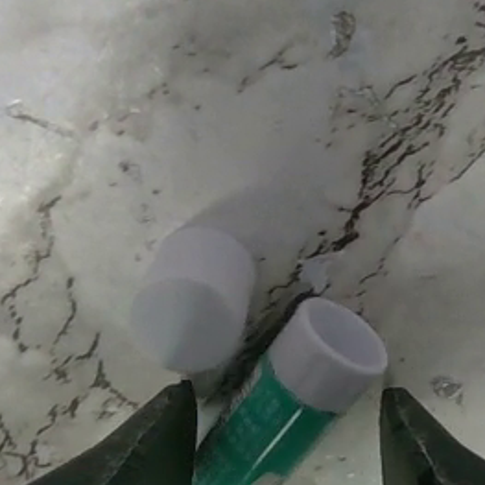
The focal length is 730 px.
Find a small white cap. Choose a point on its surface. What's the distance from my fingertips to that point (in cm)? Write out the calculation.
Where the fingertips would meet: at (287, 408), depth: about 14.9 cm
Small white cap: at (189, 312), depth: about 12.2 cm
Ahead = object depth - fingertip depth = 12.2 - 14.9 = -2.7 cm
Right of the fingertips: about -1.5 cm
Down from the fingertips: about -2.0 cm
Straight-line distance = sqrt(ahead^2 + right^2 + down^2) = sqrt((-2.7)^2 + (-1.5)^2 + (-2.0)^2) = 3.7 cm
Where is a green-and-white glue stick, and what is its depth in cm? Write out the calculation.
Pixel: (319, 364)
Opposite edges: (234, 399), (302, 459)
Size in pixels = sqrt((302 - 234)^2 + (459 - 399)^2) = 91 px
Actual size: about 1.7 cm
Distance from the camera = focal length * actual size / size in pixels = 730 * 1.7 / 91 = 13.6 cm
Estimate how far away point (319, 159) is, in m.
0.129
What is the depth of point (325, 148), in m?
0.128
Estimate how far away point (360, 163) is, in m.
0.129
